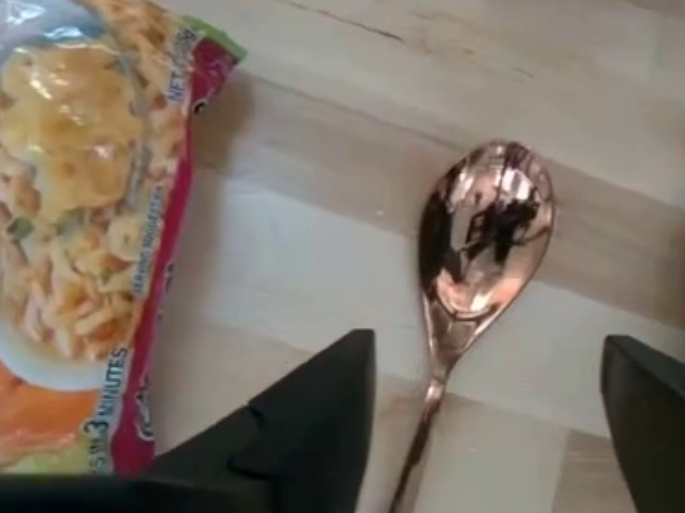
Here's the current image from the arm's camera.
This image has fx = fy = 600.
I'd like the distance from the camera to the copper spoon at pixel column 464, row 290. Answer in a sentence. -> The distance from the camera to the copper spoon at pixel column 464, row 290 is 181 millimeters.
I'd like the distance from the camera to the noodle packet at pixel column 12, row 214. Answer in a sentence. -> The distance from the camera to the noodle packet at pixel column 12, row 214 is 149 millimeters.
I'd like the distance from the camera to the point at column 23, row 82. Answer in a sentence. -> The distance from the camera to the point at column 23, row 82 is 149 millimeters.
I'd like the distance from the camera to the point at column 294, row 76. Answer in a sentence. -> The distance from the camera to the point at column 294, row 76 is 202 millimeters.
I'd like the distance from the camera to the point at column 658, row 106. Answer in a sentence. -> The distance from the camera to the point at column 658, row 106 is 210 millimeters.
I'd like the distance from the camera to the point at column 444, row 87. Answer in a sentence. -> The distance from the camera to the point at column 444, row 87 is 205 millimeters.
